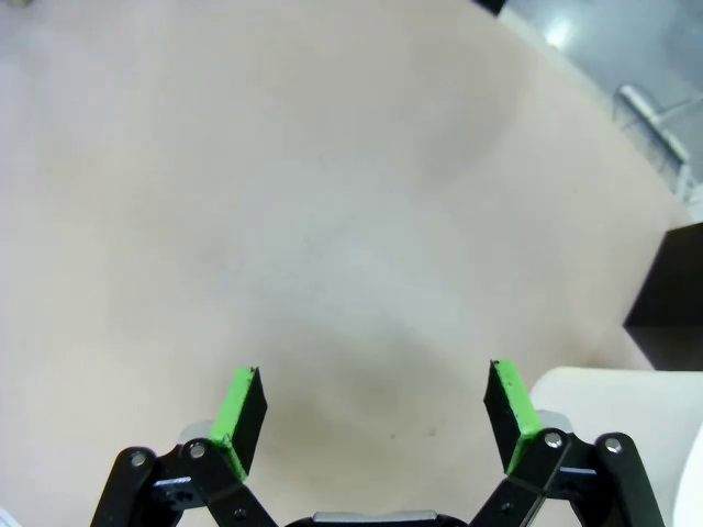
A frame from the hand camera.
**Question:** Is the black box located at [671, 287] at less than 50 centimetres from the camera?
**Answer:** Yes

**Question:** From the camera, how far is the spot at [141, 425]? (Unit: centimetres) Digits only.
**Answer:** 22.7

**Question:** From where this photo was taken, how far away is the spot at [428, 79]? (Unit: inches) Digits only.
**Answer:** 10.6

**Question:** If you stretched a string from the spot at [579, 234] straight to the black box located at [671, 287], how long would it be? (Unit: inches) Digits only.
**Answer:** 3.6

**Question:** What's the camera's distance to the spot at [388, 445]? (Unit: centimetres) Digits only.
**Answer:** 24.4

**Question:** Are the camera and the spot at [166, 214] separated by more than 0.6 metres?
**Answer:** No

